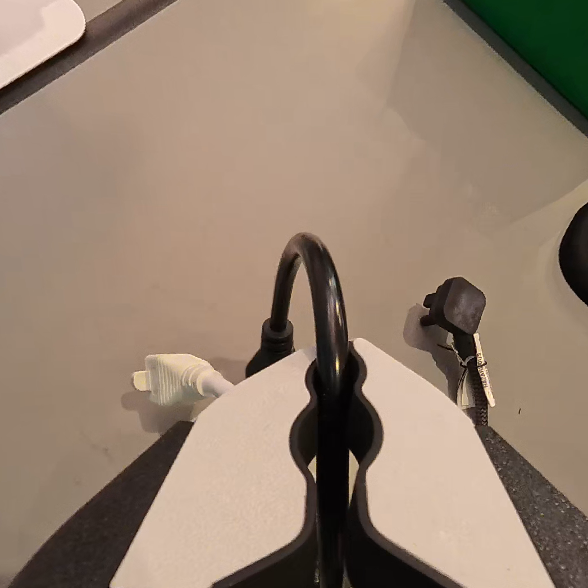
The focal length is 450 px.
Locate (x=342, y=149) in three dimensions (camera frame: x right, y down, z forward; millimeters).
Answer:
(44, -110, 400)

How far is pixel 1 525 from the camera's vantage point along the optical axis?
0.236m

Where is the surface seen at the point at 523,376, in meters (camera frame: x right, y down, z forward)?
(0.182, 0.068, 0.330)

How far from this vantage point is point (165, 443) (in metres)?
0.088

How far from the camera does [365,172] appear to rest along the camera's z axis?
1.292 ft

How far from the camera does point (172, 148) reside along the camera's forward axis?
369mm

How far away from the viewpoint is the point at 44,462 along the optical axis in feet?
0.831

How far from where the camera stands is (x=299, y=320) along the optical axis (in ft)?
1.056

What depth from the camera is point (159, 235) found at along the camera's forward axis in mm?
333

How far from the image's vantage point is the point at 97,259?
0.317 m

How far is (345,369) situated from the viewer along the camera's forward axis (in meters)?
0.114
